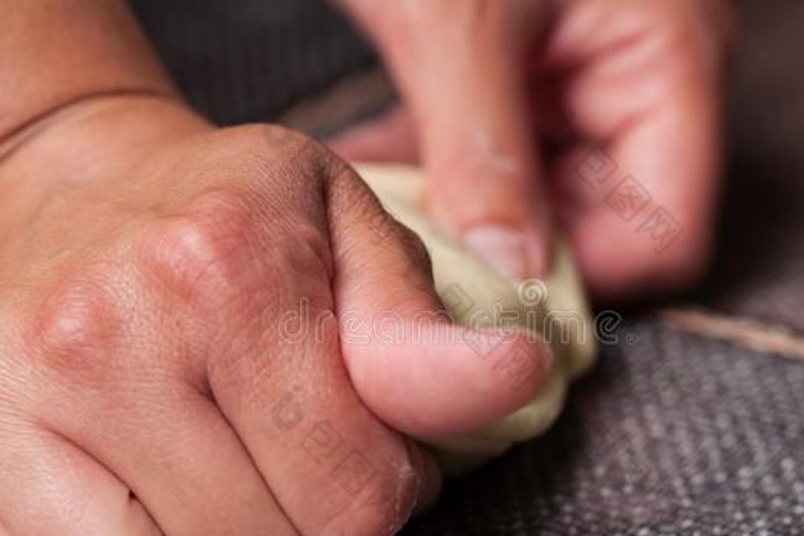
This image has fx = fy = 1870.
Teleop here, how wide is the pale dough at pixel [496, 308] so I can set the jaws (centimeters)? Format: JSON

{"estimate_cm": 5.2}

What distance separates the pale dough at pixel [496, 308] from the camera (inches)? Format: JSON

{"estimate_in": 12.7}

